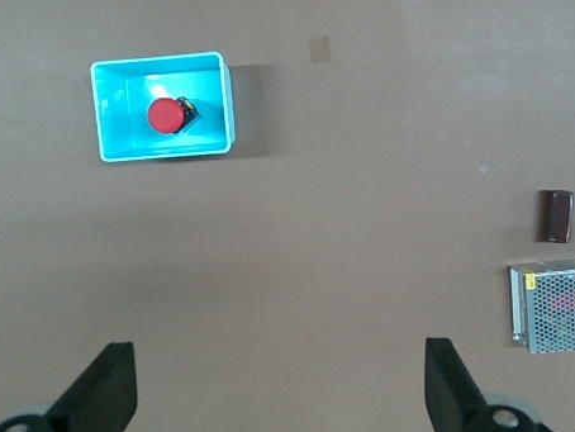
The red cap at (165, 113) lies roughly 15.8 in from the fingertips.
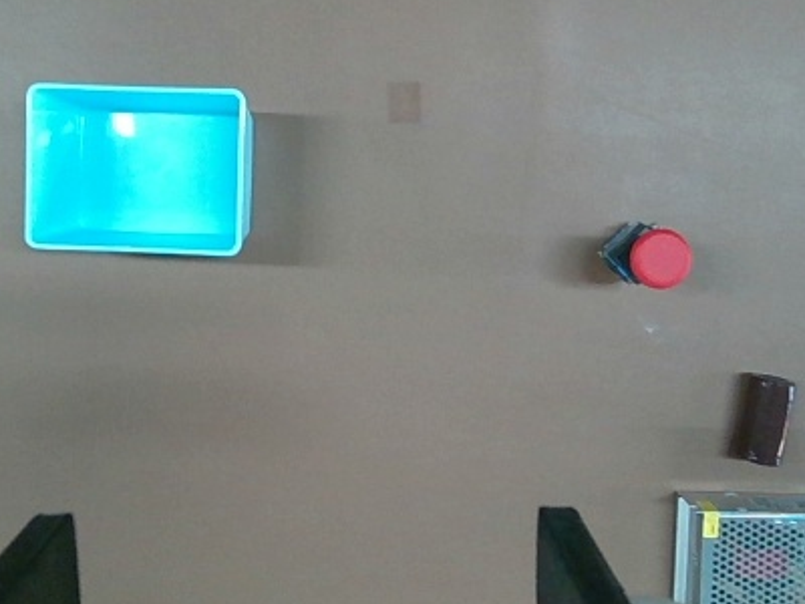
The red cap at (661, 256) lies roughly 15.2 in from the fingertips.
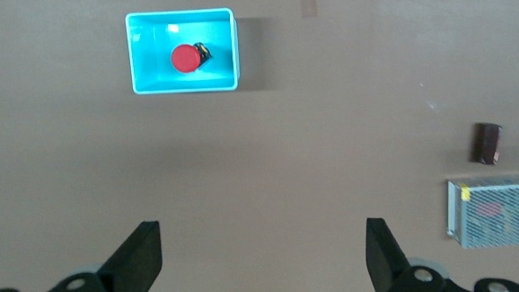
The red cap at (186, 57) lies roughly 13.3 in from the fingertips.
